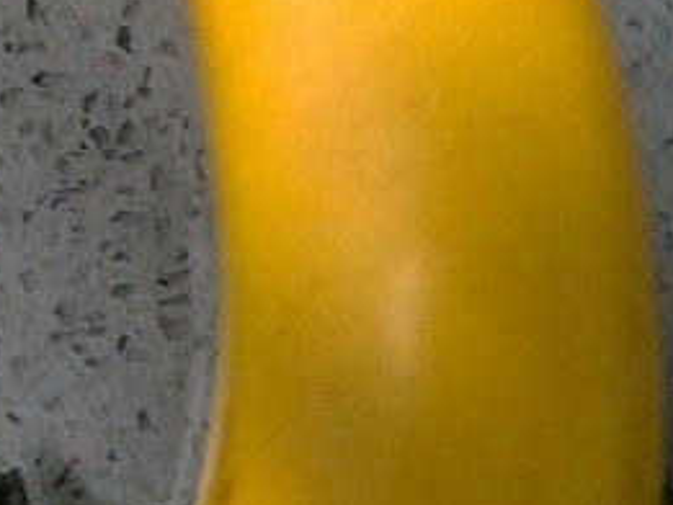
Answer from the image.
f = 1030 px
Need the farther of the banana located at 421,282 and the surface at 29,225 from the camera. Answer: The surface at 29,225.
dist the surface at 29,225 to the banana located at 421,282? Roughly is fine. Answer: The distance is about 0.05 m.
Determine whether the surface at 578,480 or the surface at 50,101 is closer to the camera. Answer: It's the surface at 578,480.
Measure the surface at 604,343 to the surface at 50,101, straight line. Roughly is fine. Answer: About 0.07 m, straight-line.
